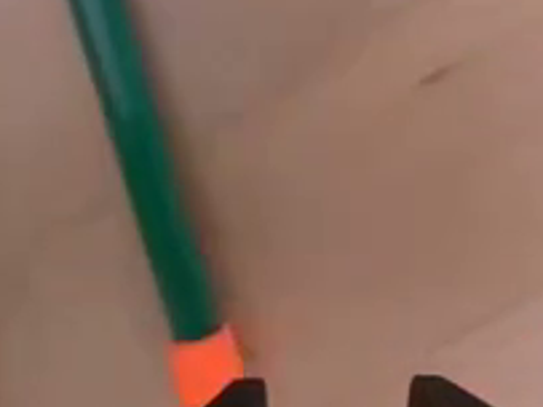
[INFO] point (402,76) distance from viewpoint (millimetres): 124
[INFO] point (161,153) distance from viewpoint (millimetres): 125
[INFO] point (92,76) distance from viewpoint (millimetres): 124
